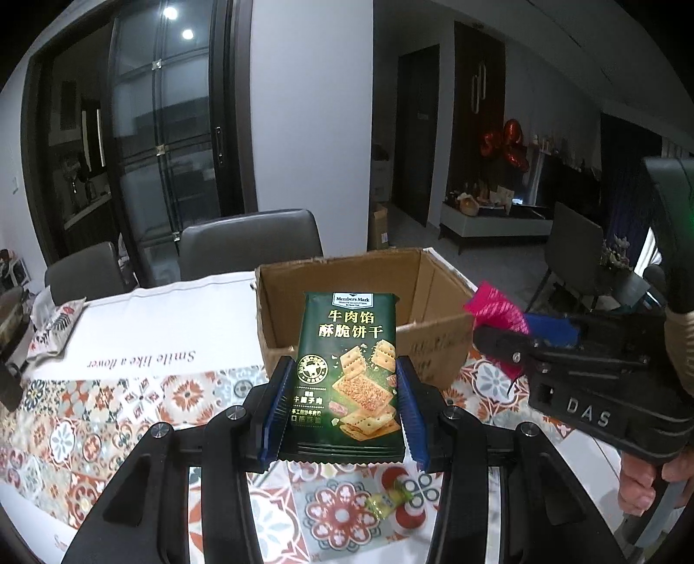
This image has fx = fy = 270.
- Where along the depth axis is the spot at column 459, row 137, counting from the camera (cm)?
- 200.1cm.
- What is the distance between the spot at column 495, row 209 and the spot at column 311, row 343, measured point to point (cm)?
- 261.2cm.
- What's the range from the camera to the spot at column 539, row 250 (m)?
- 2.513m.
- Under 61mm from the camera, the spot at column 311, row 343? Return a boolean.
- False
